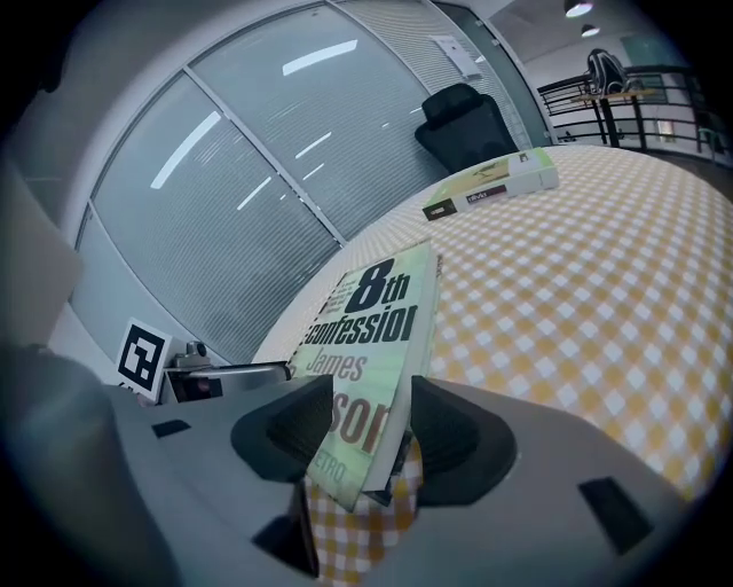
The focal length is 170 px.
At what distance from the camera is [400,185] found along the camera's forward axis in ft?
2.944

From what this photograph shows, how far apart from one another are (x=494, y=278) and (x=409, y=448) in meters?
0.157

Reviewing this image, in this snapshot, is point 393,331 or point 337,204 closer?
point 393,331

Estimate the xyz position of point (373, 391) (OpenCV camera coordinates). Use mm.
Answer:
(4, 63, 101)

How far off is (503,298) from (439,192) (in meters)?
0.315

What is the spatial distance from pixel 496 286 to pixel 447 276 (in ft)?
0.195

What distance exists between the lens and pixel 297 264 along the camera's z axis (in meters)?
0.888

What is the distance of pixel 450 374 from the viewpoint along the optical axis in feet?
0.368

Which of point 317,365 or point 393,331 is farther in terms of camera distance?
point 317,365

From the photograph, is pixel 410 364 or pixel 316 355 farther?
pixel 316 355

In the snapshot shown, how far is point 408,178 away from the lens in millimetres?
894

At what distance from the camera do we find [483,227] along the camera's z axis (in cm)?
20.3

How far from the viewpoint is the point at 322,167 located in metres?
0.759

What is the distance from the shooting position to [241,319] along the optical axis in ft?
2.884

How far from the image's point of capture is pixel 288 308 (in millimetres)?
585

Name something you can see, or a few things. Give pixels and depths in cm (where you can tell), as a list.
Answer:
- book [372, 317]: 13.9 cm
- black chair [465, 125]

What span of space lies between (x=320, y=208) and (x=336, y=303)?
80.7 centimetres

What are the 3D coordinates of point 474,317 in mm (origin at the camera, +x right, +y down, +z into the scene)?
(89, 20, 131)
